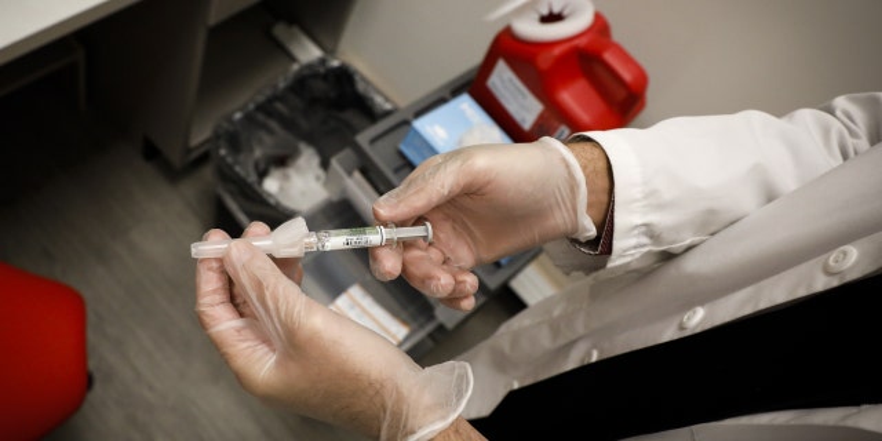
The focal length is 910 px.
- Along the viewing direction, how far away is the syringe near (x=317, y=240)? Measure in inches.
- about 25.3 inches
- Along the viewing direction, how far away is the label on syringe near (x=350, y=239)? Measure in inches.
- about 25.5 inches
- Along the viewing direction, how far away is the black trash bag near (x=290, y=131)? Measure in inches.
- about 45.2 inches
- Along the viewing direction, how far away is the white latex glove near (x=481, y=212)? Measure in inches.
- about 27.6 inches
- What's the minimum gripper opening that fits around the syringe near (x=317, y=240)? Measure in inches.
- about 0.9 inches
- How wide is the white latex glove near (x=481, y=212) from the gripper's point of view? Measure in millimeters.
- about 85 millimeters
